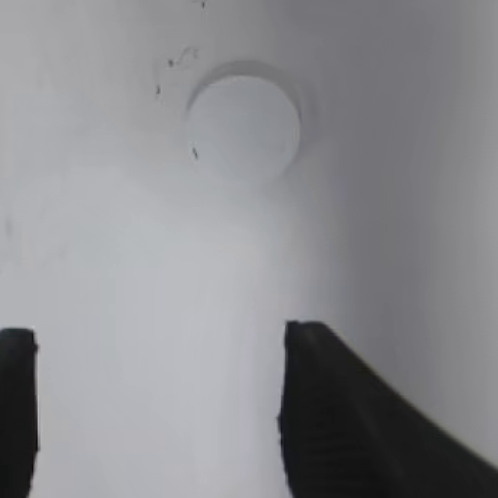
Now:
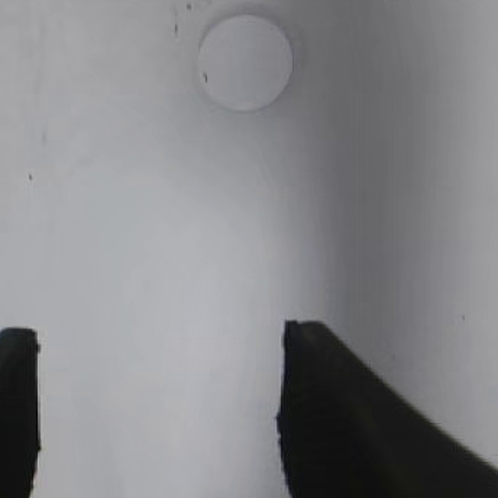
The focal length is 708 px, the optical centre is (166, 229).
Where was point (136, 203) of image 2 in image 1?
[123, 295]
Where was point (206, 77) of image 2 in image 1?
[197, 148]
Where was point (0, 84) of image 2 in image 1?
out of view
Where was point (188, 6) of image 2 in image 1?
[171, 64]
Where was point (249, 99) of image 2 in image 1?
[250, 173]
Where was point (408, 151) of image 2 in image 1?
[446, 226]
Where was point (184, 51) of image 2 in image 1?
[169, 118]
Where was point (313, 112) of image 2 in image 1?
[328, 184]
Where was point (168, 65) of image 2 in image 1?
[151, 135]
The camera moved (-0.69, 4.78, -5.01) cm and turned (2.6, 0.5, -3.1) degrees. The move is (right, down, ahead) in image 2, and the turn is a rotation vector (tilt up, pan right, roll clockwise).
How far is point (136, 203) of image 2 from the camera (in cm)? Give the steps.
Match in image 1: (123, 295)
Lens distortion: small
Without the rotation = (123, 295) rotated by (-2.6, -0.5, 3.1) degrees = (112, 325)
Shift in y = 325 − 203 = 122 px
Pixels from centre = 325 − 229 = 96 px
Depth = (focal length × move down − pixels from centre × move ahead) ÷ shift = (708 × 4.78 − 96 × (-5.01)) ÷ 122 = (3384.24 − (-480.96)) ÷ 122 = 3865.2 ÷ 122 = 31.7 cm
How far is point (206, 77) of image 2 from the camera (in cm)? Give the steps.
Match in image 1: (197, 148)
Lens distortion: small
Without the rotation = (197, 148) rotated by (-2.6, -0.5, 3.1) degrees = (194, 182)
Shift in y = 182 − 77 = 105 px
Pixels from centre = 182 − 229 = -47 px
Depth = (focal length × move down − pixels from centre × move ahead) ÷ shift = (708 × 4.78 − (-47) × (-5.01)) ÷ 105 = (3384.24 − 235.47) ÷ 105 = 3148.77 ÷ 105 = 30.0 cm
